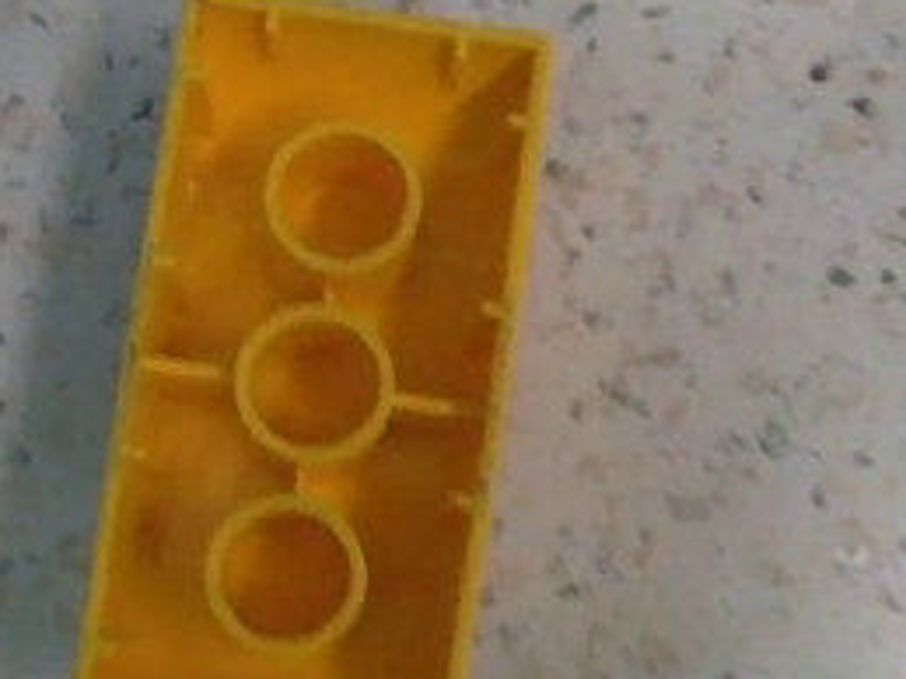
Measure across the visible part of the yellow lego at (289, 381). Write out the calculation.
Actual span: about 3.2 cm
Opposite edges: (128, 357), (502, 414)
Span in the image = sqrt((502 - 128)^2 + (414 - 357)^2) = 378 px
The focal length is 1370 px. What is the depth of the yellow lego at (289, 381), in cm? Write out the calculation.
Distance from the camera = focal length * actual span / span in the image = 1370 * 3.2 / 378 = 11.6 cm
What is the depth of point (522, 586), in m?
0.133
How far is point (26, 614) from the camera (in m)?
0.134
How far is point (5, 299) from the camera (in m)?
0.136
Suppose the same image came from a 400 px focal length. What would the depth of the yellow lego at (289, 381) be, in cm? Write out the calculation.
Distance from the camera = focal length * actual span / span in the image = 400 * 3.2 / 378 = 3.4 cm
